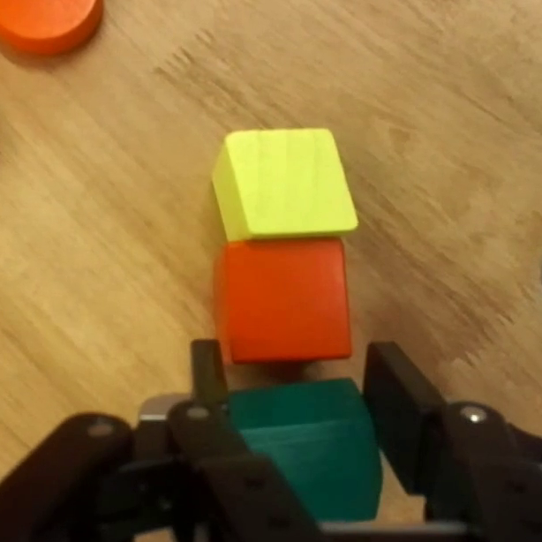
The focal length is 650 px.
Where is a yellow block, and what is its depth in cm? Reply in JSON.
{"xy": [291, 184], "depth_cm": 16.9}
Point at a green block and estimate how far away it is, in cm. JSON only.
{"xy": [315, 454], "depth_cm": 15.8}
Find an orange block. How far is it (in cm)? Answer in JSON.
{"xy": [285, 299], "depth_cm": 17.1}
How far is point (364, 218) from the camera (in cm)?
20.4
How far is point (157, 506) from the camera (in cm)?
12.0
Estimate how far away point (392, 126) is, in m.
0.207
